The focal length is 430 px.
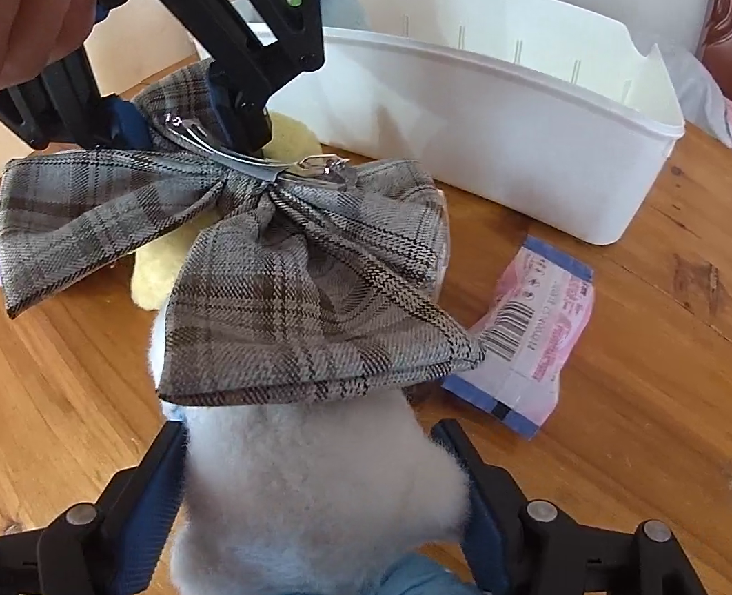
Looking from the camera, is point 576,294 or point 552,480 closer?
point 552,480

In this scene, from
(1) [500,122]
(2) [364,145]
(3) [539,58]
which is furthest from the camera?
(3) [539,58]

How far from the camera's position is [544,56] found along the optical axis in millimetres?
334

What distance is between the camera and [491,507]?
8.3 cm

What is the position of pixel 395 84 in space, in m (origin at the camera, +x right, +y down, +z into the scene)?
(0.018, -0.110, 0.201)

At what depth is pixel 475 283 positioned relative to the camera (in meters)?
0.197

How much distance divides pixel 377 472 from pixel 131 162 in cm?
12.7

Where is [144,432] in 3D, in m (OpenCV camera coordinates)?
(-0.089, 0.055, 0.150)

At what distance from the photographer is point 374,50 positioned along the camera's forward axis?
0.189m

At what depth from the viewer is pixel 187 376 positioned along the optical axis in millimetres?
87

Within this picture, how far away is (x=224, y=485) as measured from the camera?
93 mm

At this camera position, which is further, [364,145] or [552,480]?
[364,145]

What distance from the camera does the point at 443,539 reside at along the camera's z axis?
92 millimetres

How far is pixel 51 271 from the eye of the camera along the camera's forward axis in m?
0.106

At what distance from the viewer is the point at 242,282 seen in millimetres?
104

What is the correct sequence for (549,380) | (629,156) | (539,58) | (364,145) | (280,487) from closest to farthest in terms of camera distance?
(280,487) < (549,380) < (629,156) < (364,145) < (539,58)

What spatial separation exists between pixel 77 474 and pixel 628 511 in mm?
224

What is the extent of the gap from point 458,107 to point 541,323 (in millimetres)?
114

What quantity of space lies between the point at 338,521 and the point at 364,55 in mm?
206

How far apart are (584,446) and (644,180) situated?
12.5 cm

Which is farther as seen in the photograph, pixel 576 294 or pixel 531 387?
pixel 576 294

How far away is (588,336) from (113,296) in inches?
9.24

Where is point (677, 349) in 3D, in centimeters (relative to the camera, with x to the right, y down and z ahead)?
(16.0, 2.4, 17.3)
